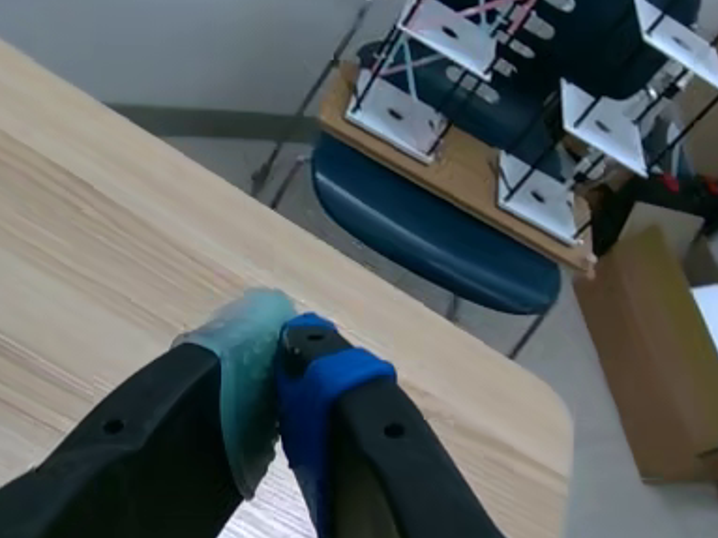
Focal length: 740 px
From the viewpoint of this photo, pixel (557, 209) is 4.1 feet away.
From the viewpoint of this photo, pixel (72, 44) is 4.3 feet away.
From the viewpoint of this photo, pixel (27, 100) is 1.7 feet away.
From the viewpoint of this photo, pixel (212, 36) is 4.7 feet away.
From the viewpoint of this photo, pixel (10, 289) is 1.4 feet away.
